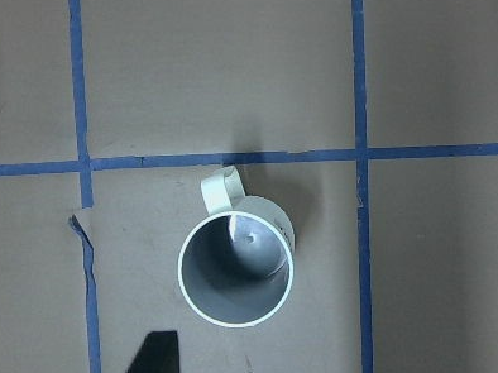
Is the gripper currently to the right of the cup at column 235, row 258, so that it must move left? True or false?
True.
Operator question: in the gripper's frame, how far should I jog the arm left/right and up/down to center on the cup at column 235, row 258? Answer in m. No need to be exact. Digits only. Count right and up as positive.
-0.08, -0.09
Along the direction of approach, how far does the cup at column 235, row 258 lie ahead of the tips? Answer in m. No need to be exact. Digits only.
0.34
